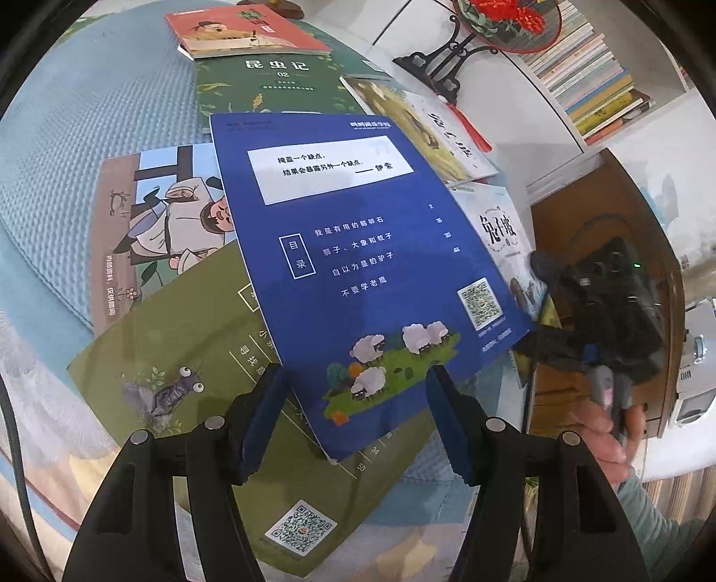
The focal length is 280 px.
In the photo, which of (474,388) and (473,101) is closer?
(474,388)

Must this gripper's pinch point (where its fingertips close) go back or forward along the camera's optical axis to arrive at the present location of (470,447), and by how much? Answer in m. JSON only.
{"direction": "back", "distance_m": 0.064}

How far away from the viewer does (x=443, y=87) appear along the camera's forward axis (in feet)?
1.33

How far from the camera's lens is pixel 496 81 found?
35.9cm

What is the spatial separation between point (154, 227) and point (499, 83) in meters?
0.60

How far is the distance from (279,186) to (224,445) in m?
0.14

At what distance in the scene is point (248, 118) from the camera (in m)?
0.16

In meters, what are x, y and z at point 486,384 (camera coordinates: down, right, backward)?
(0.071, 0.109, -0.203)

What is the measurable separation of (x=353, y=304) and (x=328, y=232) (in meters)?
0.04

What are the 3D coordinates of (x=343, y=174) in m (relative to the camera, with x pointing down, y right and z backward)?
(-0.084, -0.008, -0.174)

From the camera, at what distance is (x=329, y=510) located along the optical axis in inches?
4.34

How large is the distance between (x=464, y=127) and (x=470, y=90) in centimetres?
10.8

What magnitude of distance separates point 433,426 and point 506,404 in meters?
0.11

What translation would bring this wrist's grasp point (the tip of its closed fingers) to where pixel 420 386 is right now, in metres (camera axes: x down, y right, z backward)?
(0.015, 0.037, -0.017)

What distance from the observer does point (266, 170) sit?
0.494 feet

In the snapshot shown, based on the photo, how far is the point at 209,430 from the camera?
68 mm

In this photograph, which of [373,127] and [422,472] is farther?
[373,127]

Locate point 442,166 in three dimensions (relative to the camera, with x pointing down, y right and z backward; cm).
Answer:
(-13.8, 9.1, -25.3)

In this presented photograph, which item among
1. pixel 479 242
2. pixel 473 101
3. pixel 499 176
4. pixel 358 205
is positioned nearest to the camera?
pixel 358 205

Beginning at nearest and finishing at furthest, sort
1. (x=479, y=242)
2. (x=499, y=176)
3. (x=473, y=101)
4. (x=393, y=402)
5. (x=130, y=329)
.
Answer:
(x=130, y=329) < (x=393, y=402) < (x=479, y=242) < (x=499, y=176) < (x=473, y=101)

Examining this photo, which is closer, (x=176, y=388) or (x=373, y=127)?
(x=176, y=388)

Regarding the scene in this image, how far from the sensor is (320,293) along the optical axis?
0.462 feet

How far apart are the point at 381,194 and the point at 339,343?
108 mm

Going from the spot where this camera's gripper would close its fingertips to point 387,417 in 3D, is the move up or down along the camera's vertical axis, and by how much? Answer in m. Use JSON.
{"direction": "down", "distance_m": 0.028}

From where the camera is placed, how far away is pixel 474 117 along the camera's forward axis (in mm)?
449

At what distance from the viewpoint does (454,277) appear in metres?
0.18

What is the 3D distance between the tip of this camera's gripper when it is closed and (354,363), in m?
0.007
